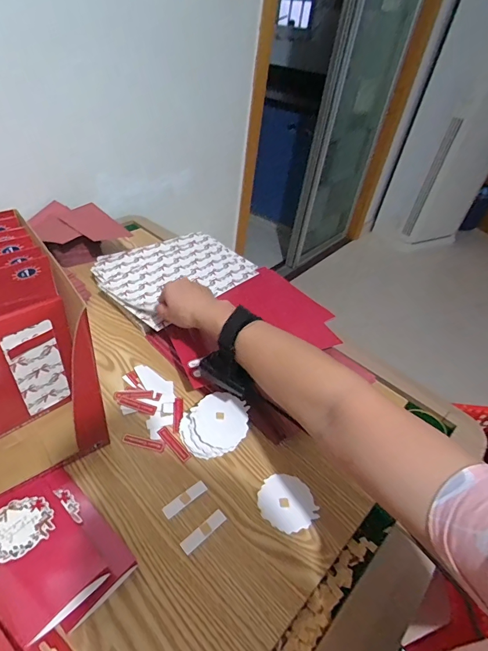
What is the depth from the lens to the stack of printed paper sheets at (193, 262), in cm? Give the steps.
Edge pixels: (91, 268), (257, 273)
Physical size across the line of sight ≈ 31.9 cm
Size in the image = √((257 - 91)² + (273 - 268)²) = 166 px
Focal length ≈ 380 px
Distance from the camera = focal length · physical size / size in the image = 380 · 31.9 / 166 = 73.0 cm
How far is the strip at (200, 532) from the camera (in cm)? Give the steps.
Edge pixels: (183, 550), (223, 513)
Physical size across the line of sight ≈ 6.3 cm
Size in the image = √((223 - 183)² + (550 - 513)²) = 54 px
Distance from the camera = focal length · physical size / size in the image = 380 · 6.3 / 54 = 44.3 cm
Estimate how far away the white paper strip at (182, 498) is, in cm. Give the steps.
Edge pixels: (164, 515), (204, 484)
Physical size across the line of sight ≈ 6.2 cm
Size in the image = √((204 - 164)² + (515 - 484)²) = 51 px
Distance from the camera = focal length · physical size / size in the image = 380 · 6.2 / 51 = 46.2 cm
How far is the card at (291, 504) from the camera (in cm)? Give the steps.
Edge pixels: (258, 507), (319, 507)
Physical size across the line of sight ≈ 7.4 cm
Size in the image = 319 - 258 = 61 px
Distance from the camera = focal length · physical size / size in the image = 380 · 7.4 / 61 = 46.1 cm
